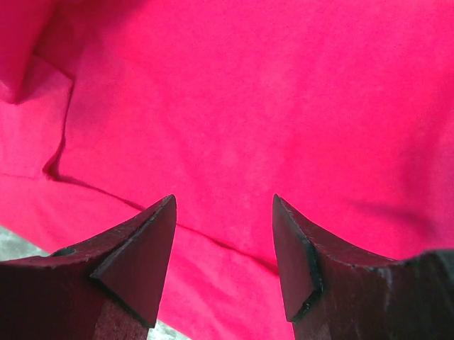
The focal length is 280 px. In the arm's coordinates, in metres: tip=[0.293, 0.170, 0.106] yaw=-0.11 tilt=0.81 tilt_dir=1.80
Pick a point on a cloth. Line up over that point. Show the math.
Cloth: pixel (223, 105)
Spot straight below the gripper: (264, 177)
Gap right in the picture ≈ -0.037 m
Gap up in the picture ≈ 0.060 m
Picture right, in the arm's axes = (cos(yaw), sin(yaw)) = (cos(-0.11), sin(-0.11)) = (0.994, -0.110)
Picture up, in the arm's axes = (-sin(yaw), cos(yaw)) = (0.110, 0.994)
Move = gap right * picture right + gap up * picture up = -0.037 * (0.994, -0.110) + 0.060 * (0.110, 0.994) = (-0.030, 0.064) m
New position = tip + move = (0.293, 0.170) + (-0.030, 0.064) = (0.263, 0.234) m
Length of the move = sqrt((-0.030)^2 + 0.064^2) = 0.071 m
Lined up to begin with (within 0.02 m)? 0.071 >= 0.02, so no
